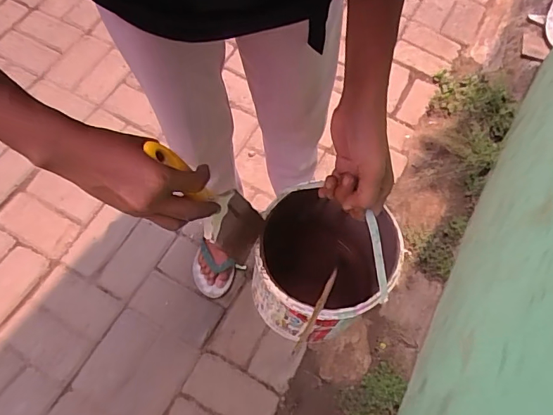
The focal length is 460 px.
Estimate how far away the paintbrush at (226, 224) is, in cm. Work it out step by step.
Opposite edges: (148, 140), (253, 246)
True size across the line of sight ≈ 15.5 cm
Apparent size = √((253 - 148)² + (246 - 140)²) = 149 px
Distance = focal length × true size / apparent size = 460 × 15.5 / 149 = 47.9 cm
